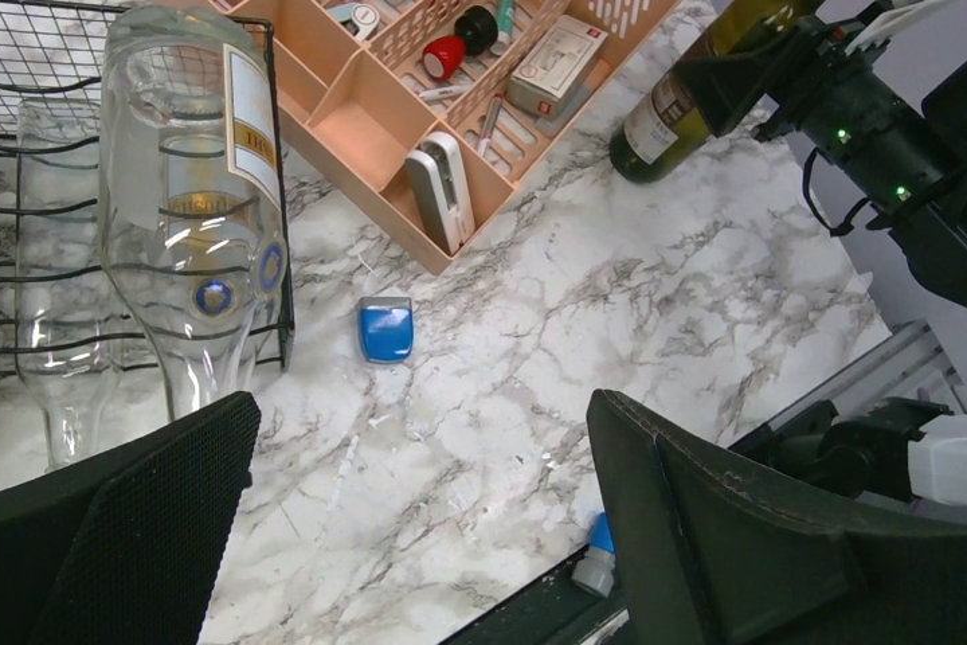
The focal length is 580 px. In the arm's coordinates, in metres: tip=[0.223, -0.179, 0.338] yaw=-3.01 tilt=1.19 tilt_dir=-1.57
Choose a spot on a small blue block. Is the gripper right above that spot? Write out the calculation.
Small blue block: pixel (383, 312)
Going straight down, the gripper lands at: (303, 471)
Error right in the picture ≈ 0.053 m
Error up in the picture ≈ 0.124 m
Picture right, in the arm's axes = (cos(yaw), sin(yaw)) = (cos(-3.01), sin(-3.01)) = (-0.991, -0.131)
Picture up, in the arm's axes = (-sin(yaw), cos(yaw)) = (0.131, -0.991)
Move = error right × picture right + error up × picture up = 0.053 × (-0.991, -0.131) + 0.124 × (0.131, -0.991) = (-0.036, -0.130) m
Goal = tip + move = (0.223, -0.179) + (-0.036, -0.130) = (0.187, -0.309) m
Length of the move = √((-0.036)² + (-0.130)²) = 0.135 m
Lined up (within 0.02 m)? 0.135 ≥ 0.02, so no
